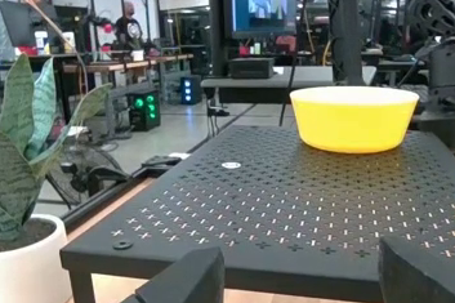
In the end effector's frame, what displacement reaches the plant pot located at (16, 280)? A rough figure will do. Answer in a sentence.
I can touch the plant pot located at (16, 280) with my fingertips by moving 0.23 meters left, 0.16 meters down and 0.22 meters forward.
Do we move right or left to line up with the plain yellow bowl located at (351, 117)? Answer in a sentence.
Horizontally, the plain yellow bowl located at (351, 117) is offset from the gripper to the right.
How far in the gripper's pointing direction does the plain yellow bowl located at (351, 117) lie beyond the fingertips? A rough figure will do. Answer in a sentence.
Measured along the approach axis, the fingertips are short of the plain yellow bowl located at (351, 117) by 0.27 meters.
